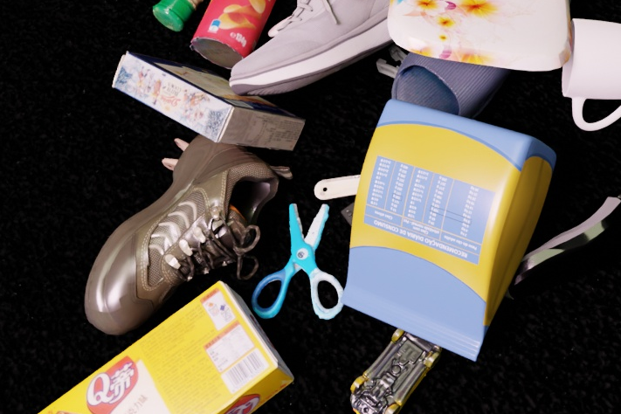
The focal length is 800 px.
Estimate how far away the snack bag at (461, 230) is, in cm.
75.2
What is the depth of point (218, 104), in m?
0.823
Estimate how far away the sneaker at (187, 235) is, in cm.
79.6
